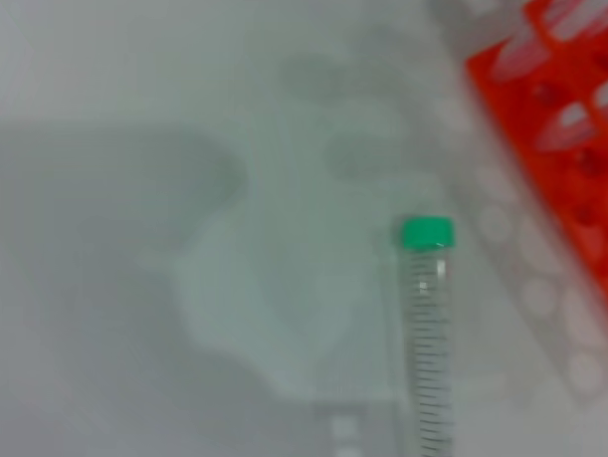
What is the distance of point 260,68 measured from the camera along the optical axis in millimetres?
255

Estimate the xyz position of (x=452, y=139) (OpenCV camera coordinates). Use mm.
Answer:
(66, -39, 270)

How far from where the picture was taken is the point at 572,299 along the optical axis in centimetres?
27.0

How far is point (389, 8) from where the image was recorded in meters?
0.278

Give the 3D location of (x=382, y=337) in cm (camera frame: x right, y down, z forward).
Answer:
(3.2, 4.4, 24.6)

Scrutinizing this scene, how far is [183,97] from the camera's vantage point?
24.4cm

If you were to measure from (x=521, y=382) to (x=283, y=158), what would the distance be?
0.138 metres

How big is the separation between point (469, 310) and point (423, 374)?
0.111 ft

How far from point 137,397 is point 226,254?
0.201 feet

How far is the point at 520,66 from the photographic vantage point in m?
0.251

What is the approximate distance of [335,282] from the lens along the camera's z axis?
9.61 inches

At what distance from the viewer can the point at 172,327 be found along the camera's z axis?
0.742ft

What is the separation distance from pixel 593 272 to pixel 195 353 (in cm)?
17.2

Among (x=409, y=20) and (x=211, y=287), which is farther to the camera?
(x=409, y=20)

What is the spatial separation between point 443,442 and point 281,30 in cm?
18.4

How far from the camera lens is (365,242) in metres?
0.251

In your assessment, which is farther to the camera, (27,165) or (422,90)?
(422,90)

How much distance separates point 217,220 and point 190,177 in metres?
0.020

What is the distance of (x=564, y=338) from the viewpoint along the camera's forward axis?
26.6 centimetres

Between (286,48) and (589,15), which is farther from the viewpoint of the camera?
(286,48)

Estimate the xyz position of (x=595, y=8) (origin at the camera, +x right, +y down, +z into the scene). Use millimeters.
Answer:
(100, -75, 210)
